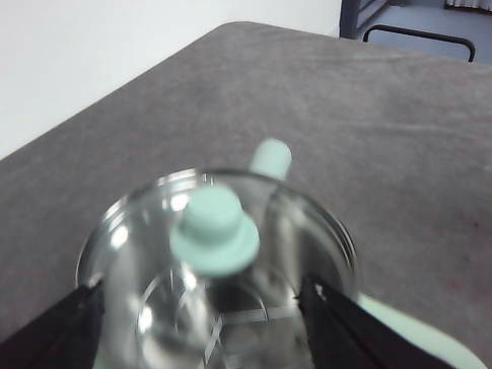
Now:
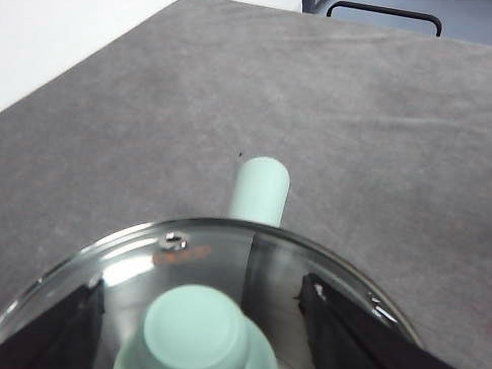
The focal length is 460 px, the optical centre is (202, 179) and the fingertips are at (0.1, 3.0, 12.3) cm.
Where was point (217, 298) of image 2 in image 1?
[227, 194]
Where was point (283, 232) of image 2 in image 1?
[280, 182]
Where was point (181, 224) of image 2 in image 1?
[212, 171]
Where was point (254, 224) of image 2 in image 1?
[260, 175]
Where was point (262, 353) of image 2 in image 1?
[250, 228]
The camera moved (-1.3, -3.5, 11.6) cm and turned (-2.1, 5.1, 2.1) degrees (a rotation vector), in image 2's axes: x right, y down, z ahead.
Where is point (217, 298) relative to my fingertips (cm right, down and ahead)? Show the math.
Same point in image 1: (227, 194)
Lens distortion: small
Corrected for the turn = (227, 194) rotated by (2.1, -5.1, -2.1) degrees = (186, 177)
Shift in y = 177 - 298 = -121 px
Pixels from centre = 177 - 179 = -2 px
Depth = (focal length · move down - pixels from centre · move ahead) / shift = (460 · (-3.5) - (-2) · 11.6) / (-121) = (-1610 - (-23.2)) / (-121) = -1586.8 / (-121) = 13.1 cm
Right of the camera = (x - centre x) · depth / focal length = (217 - 202) · 13.1 / 460 = 0.4 cm
Down from the camera = (y - centre y) · depth / focal length = (298 - 179) · 13.1 / 460 = 3.4 cm
Offset = (right, down, depth) - fingertips = (0.4, 3.4, 13.1) - (0.1, 3.0, 12.3) = (0.3, 0.4, 0.8) cm
Between the fingers? maybe
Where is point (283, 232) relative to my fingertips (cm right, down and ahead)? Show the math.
Same point in image 1: (280, 182)
Lens distortion: small
Corrected for the turn = (280, 182) rotated by (2.1, -5.1, -2.1) degrees = (238, 163)
Shift in y = 163 - 232 = -69 px
Pixels from centre = 163 - 179 = -16 px
Depth = (focal length · move down - pixels from centre · move ahead) / shift = (460 · (-3.5) - (-16) · 11.6) / (-69) = (-1610 - (-185.6)) / (-69) = -1424.4 / (-69) = 20.6 cm
Right of the camera = (x - centre x) · depth / focal length = (283 - 202) · 20.6 / 460 = 3.6 cm
Down from the camera = (y - centre y) · depth / focal length = (232 - 179) · 20.6 / 460 = 2.4 cm
Offset = (right, down, depth) - fingertips = (3.6, 2.4, 20.6) - (0.1, 3.0, 12.3) = (3.5, -0.6, 8.3) cm
Between the fingers? no
